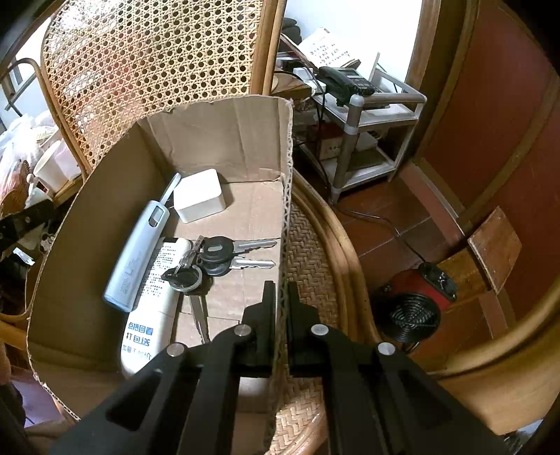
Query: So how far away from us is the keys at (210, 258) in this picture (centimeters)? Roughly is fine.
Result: 18 cm
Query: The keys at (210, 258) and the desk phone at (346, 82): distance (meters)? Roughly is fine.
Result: 0.54 m
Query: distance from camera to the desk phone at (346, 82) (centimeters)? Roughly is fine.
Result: 44 cm
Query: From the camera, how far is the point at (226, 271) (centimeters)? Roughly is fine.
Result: 18 cm
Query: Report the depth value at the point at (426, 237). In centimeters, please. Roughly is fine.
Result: 70 cm
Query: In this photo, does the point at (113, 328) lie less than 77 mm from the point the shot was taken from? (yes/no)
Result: no
